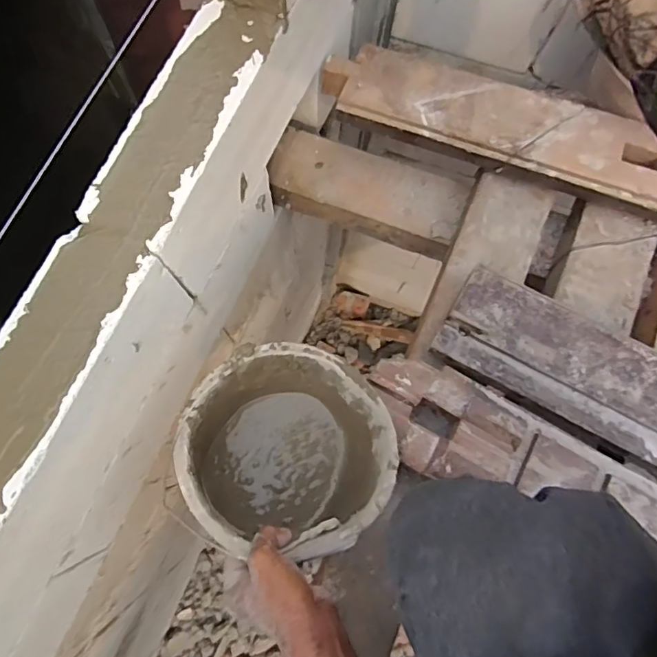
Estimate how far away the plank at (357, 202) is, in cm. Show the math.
Endpoints: (271, 157), (459, 225)
Actual size ~ 34.6 cm
Size in pixels = sqrt((459 - 271)**2 + (225 - 157)**2) = 200 px
Focal length ~ 520 px
Distance = focal length * actual size / size in pixels = 520 * 34.6 / 200 = 90.0 cm
